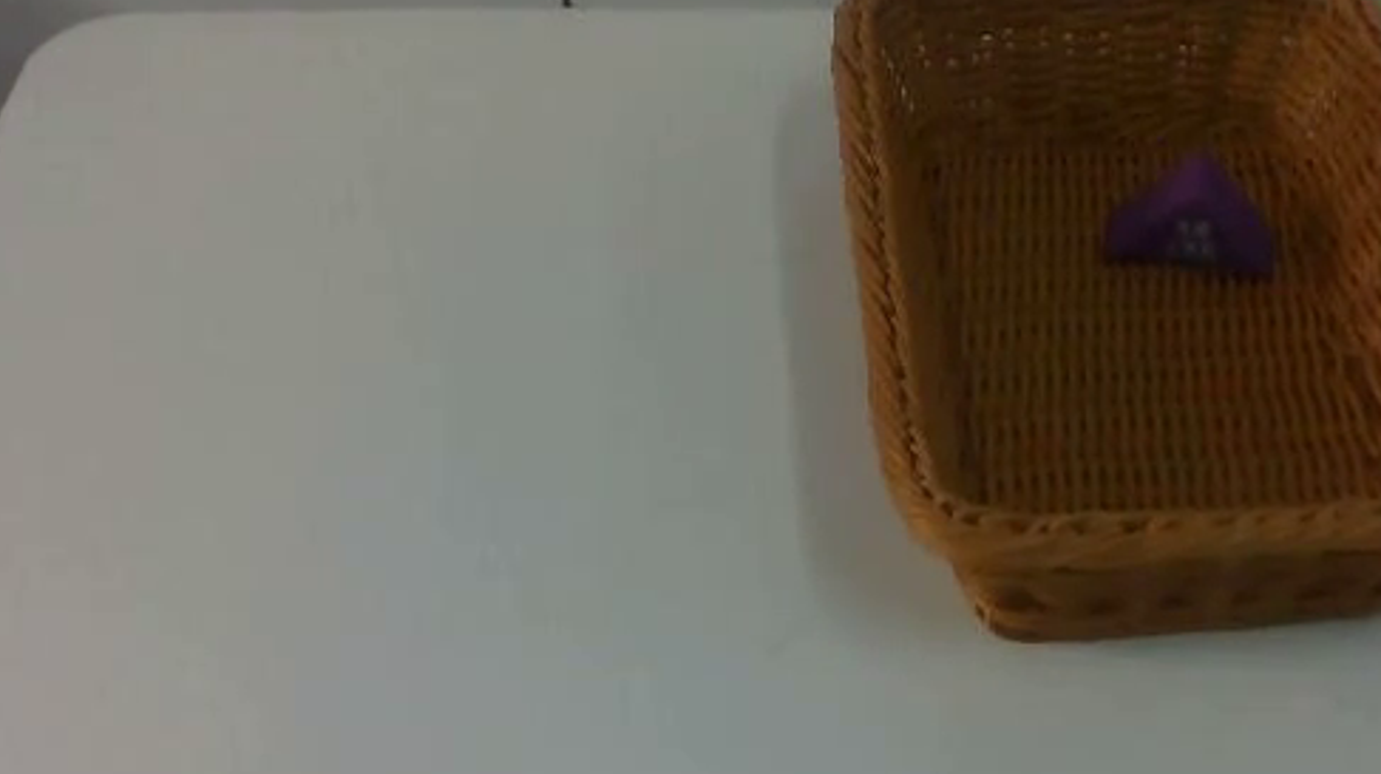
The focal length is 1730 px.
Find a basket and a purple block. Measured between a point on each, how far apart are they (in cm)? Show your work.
Basket: pixel (1132, 446), depth ≈ 58.0 cm
Purple block: pixel (1189, 219), depth ≈ 62.4 cm
Offset in the image plane ≈ 8.9 cm
Depth offset = 62.4 − 58.0 = 4.4 cm
Distance = √(offset in the image plane² + depth offset²) = √(8.9² + 4.4²) = 9.9 cm
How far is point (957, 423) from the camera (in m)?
0.580
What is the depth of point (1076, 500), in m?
0.561
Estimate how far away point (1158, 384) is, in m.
0.601
